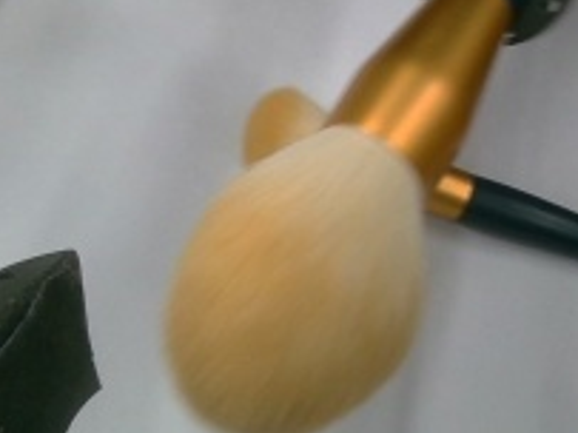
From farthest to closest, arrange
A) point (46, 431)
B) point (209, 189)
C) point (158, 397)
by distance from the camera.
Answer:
point (209, 189), point (158, 397), point (46, 431)

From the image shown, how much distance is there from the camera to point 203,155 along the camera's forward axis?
0.217m

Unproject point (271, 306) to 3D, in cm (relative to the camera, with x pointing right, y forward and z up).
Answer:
(-0.2, 9.1, -1.3)

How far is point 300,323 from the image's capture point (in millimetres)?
91

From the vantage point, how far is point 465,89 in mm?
114

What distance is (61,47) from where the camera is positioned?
0.756 ft

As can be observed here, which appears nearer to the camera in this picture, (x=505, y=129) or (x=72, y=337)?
(x=72, y=337)

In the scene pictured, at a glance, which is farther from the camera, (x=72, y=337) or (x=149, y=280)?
(x=149, y=280)

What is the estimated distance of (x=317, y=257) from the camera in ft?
0.304

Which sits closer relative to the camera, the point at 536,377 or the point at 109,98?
the point at 536,377

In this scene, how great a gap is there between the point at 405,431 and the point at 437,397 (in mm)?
15

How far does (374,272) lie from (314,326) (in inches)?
0.51

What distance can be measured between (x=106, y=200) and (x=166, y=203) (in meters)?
0.020

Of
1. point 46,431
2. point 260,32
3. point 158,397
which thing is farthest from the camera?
point 260,32

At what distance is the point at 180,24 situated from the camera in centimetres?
23.9

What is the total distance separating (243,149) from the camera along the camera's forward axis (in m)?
0.209

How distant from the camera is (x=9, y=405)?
0.074 metres

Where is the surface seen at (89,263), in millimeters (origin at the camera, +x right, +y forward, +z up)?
(-63, 198, -15)

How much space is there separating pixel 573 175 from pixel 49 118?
19.0 centimetres

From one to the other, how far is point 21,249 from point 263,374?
0.443 feet

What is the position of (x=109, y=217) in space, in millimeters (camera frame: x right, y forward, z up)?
(-59, 205, -1)

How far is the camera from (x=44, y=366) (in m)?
0.082
